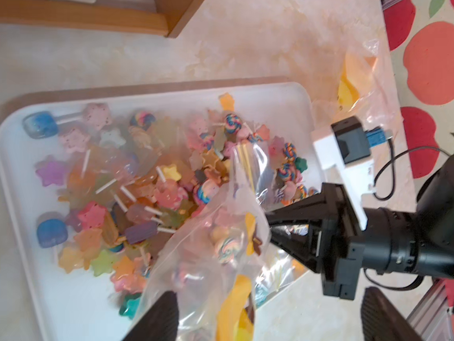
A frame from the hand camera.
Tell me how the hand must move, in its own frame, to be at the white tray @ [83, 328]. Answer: Looks like 16.4 cm to the left, 15.2 cm down and 8.3 cm forward.
